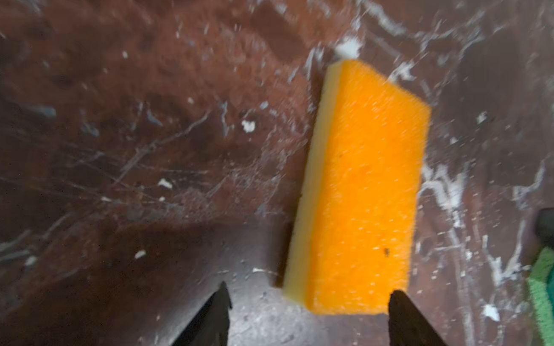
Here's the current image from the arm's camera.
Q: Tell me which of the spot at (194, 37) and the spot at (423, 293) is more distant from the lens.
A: the spot at (423, 293)
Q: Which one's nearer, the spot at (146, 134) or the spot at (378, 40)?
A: the spot at (146, 134)
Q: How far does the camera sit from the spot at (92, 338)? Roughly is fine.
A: 113 millimeters
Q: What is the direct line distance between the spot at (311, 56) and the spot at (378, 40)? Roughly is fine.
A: 57 millimeters
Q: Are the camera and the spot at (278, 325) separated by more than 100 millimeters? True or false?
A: true
